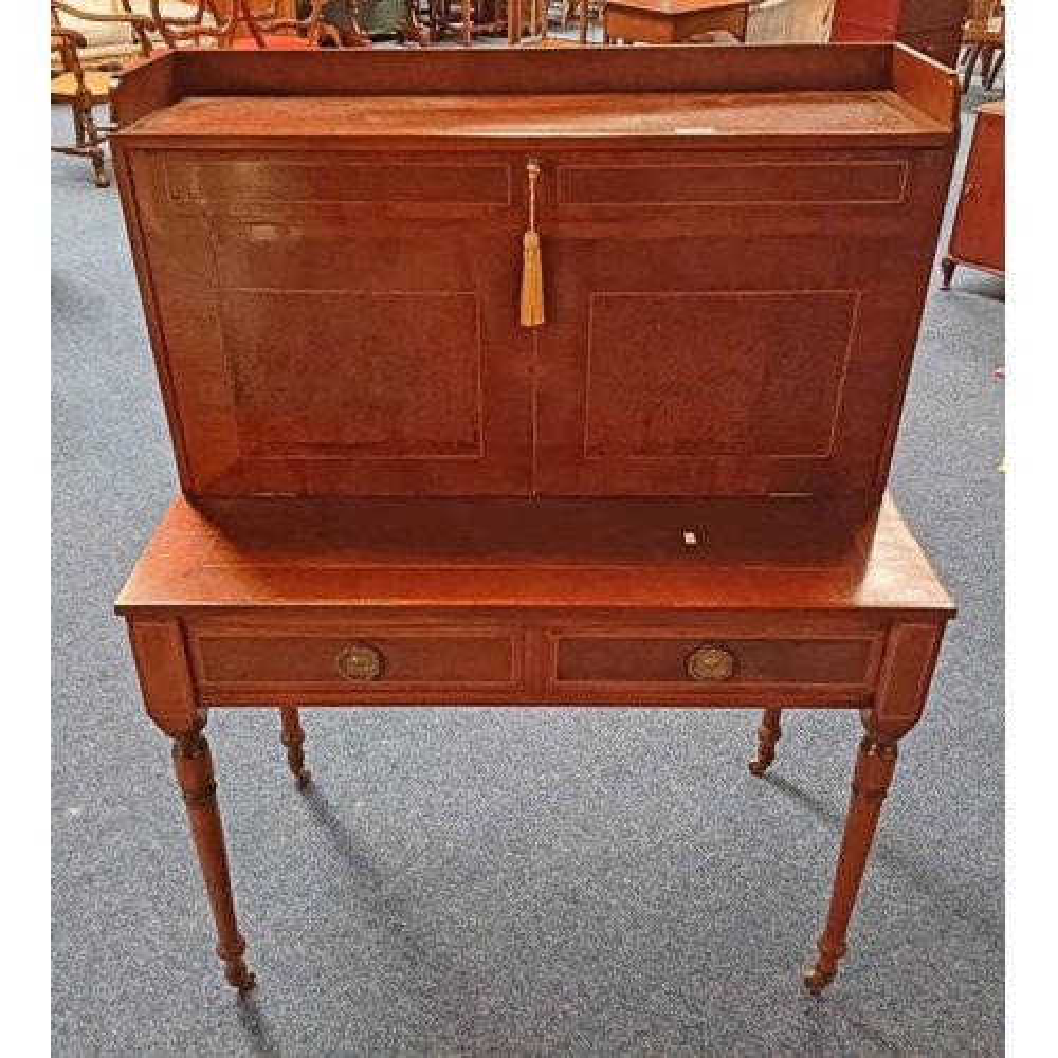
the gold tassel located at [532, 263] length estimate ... 0.18 metres
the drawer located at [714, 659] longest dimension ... 0.36 metres
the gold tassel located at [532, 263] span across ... 0.02 metres
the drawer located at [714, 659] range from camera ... 1.82 metres
